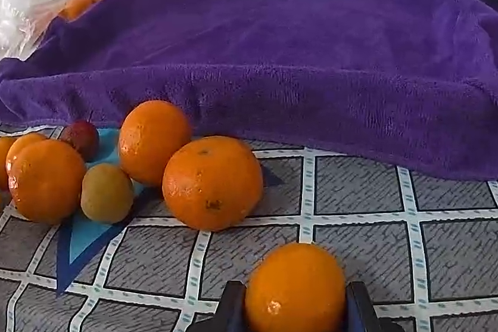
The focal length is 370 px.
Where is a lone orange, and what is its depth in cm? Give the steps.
Location: (295, 297)
Opposite edges: (245, 296), (345, 299)
Span in the image = sqrt((345 - 245)**2 + (299 - 296)**2) = 100 px
Real span ~ 2.9 cm
Distance = focal length * real span / span in the image = 370 * 2.9 / 100 = 10.7 cm
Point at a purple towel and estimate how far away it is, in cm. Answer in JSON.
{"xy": [288, 55], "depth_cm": 22.7}
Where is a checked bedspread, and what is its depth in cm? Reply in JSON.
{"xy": [495, 270], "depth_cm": 12.4}
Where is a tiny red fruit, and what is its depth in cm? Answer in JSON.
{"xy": [81, 137], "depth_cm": 17.9}
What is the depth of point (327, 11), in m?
0.27
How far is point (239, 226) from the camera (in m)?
0.15
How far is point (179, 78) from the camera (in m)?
0.17
